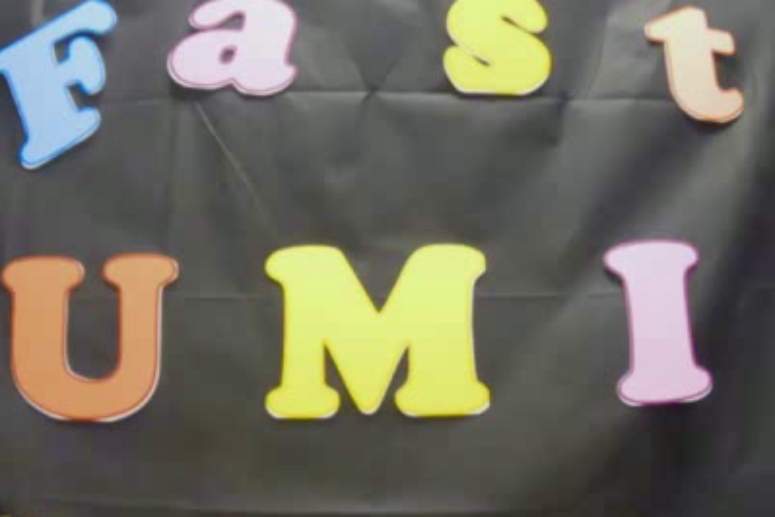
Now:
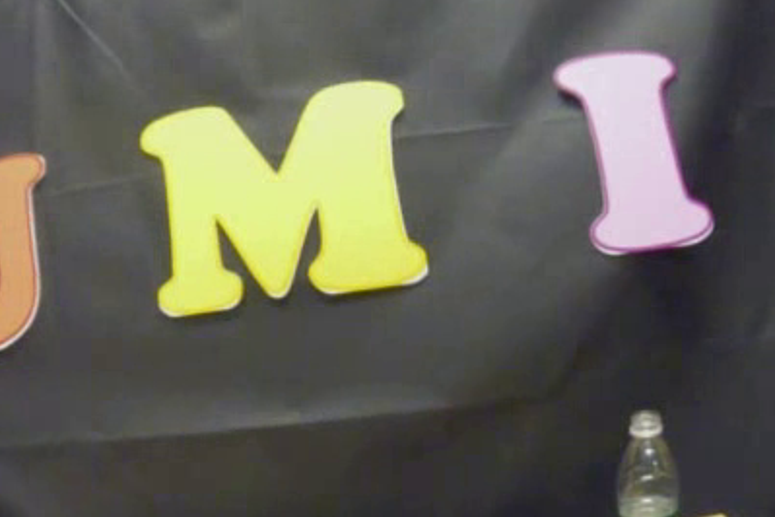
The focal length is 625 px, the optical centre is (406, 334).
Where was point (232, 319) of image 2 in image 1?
[325, 425]
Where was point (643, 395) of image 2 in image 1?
[645, 512]
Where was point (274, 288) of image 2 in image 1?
[366, 406]
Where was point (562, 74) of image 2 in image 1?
[610, 257]
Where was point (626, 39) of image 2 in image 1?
[664, 227]
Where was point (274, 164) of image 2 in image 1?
[377, 305]
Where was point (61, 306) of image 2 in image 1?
[174, 393]
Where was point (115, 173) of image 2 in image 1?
[239, 289]
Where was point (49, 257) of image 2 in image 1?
[170, 350]
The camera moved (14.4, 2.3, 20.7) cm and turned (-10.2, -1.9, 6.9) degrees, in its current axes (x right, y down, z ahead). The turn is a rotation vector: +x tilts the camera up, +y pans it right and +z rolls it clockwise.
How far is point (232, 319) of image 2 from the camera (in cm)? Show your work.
Match in image 1: (325, 425)
Lens distortion: too large to triangulate
Depth ≈ 80.5 cm
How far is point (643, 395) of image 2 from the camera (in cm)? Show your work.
Match in image 1: (645, 512)
Lens distortion: too large to triangulate
Depth ≈ 80.5 cm
